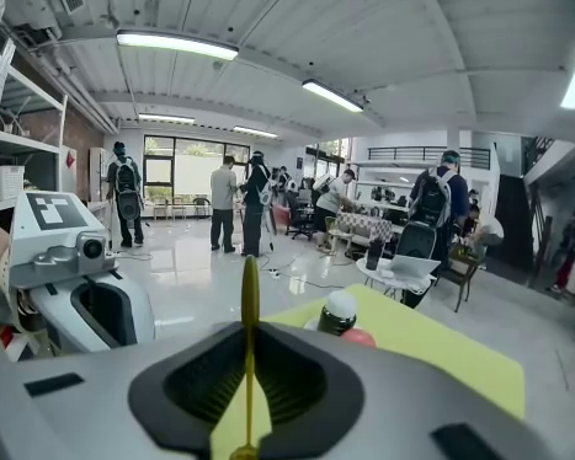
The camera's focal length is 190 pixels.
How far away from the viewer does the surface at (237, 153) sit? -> 15.1 feet
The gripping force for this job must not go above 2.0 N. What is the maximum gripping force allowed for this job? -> The maximum gripping force allowed is 2.0 N.
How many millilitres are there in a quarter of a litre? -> 250 millilitres
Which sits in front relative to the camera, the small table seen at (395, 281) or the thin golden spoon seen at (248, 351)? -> the thin golden spoon
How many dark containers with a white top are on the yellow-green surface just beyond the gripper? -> Just one
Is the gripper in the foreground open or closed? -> The gripper is closed on a thin golden object.
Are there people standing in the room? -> Yes, there are
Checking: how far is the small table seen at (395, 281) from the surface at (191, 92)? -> 12.4 feet
